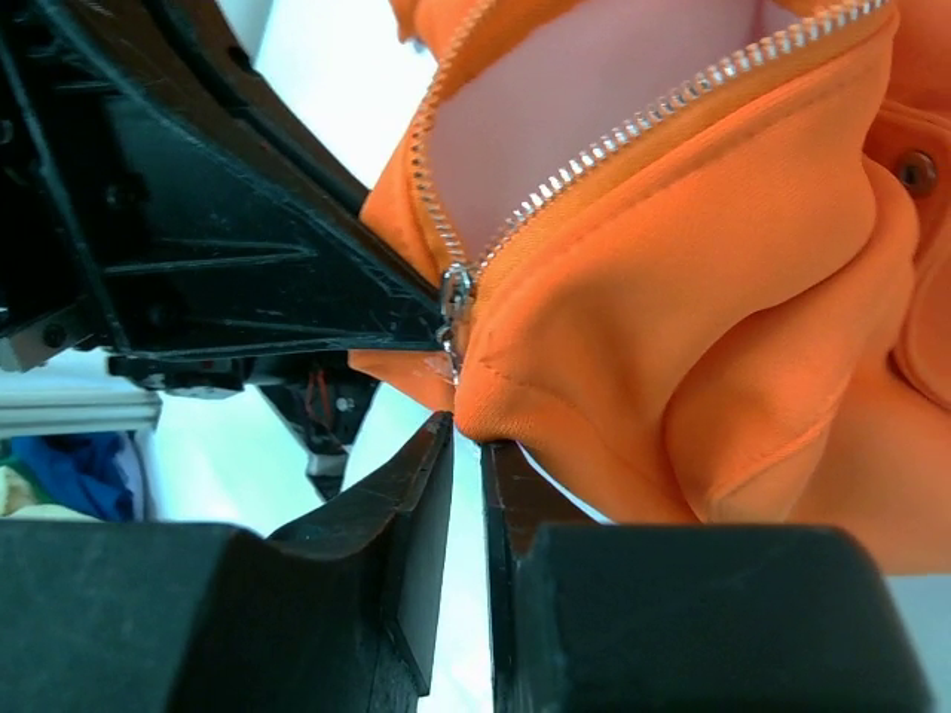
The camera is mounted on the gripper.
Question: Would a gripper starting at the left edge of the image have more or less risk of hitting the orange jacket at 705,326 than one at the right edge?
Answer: Less

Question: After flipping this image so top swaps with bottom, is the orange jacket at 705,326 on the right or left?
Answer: Right

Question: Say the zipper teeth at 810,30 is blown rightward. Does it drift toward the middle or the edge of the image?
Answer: The edge

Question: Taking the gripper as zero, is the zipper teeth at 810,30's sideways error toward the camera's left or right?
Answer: Right

